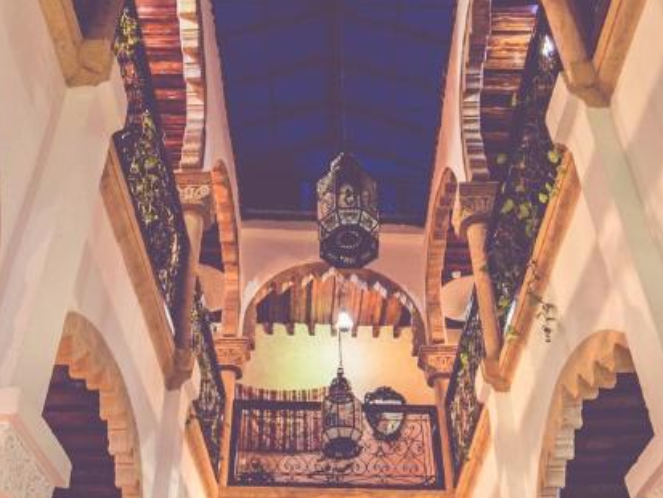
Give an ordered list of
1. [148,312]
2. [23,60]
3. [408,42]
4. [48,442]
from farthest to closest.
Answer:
[408,42]
[148,312]
[23,60]
[48,442]

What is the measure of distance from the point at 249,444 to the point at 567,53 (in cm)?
616

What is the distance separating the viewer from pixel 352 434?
7792mm

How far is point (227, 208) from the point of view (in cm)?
1037

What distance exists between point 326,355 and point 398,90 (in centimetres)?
417

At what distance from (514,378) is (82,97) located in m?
4.03

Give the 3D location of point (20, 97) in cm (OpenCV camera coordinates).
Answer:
(-142, -68, 388)

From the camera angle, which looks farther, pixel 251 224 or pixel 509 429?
pixel 251 224

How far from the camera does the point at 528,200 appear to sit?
6205 millimetres

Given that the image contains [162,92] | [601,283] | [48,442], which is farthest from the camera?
[162,92]

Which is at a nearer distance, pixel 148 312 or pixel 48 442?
pixel 48 442

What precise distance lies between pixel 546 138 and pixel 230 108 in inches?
292

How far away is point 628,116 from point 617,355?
134cm

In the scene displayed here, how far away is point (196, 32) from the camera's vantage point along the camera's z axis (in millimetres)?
8513

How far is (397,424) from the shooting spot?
9.63 m

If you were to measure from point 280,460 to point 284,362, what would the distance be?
326cm

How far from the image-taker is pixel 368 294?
12970 mm

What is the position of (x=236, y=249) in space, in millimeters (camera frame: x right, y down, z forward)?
(-1211, 37, 10687)

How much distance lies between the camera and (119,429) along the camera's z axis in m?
5.52

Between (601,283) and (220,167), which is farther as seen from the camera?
(220,167)

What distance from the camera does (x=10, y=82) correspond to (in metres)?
3.78

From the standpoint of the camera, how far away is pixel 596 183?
14.6 feet

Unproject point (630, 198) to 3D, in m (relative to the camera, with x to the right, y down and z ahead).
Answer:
(1.48, -0.24, 4.22)
